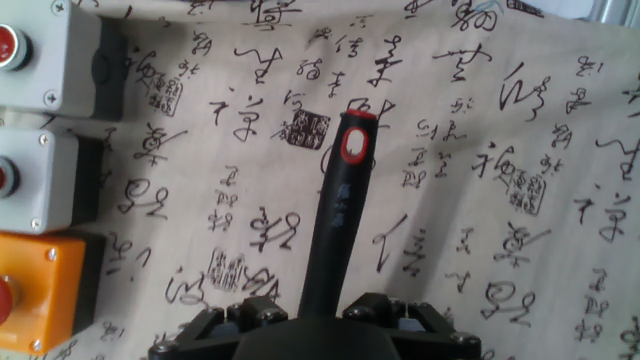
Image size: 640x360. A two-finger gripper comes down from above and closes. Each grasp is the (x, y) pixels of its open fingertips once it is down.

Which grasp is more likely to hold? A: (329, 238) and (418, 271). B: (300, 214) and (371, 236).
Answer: B

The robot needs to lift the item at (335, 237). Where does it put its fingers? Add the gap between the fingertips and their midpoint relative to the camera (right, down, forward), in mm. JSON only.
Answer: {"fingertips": [[301, 204], [376, 222]], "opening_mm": 48, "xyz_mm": [10, 23, 277]}

